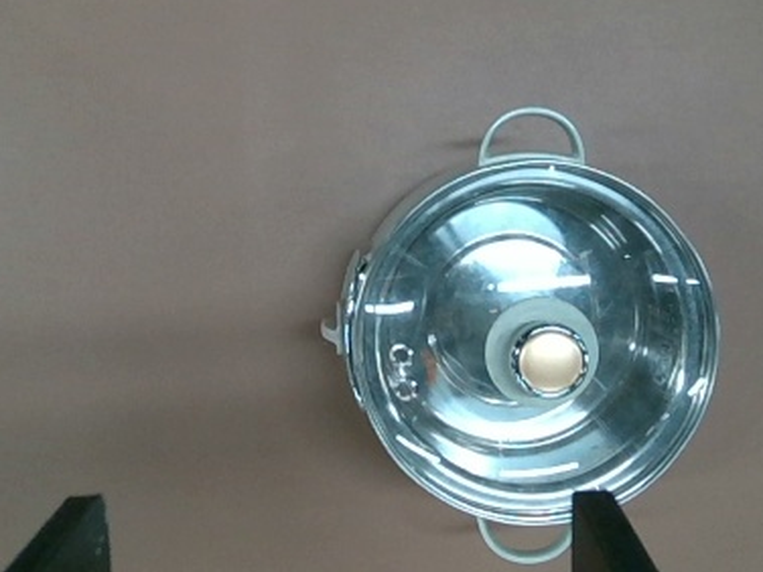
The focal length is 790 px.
Laterally, the pot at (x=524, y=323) lies away from the gripper tips by 9.4 centimeters to the right.
Along the gripper's pointing direction, the pot lies ahead of the fingertips by 31.2 centimeters.
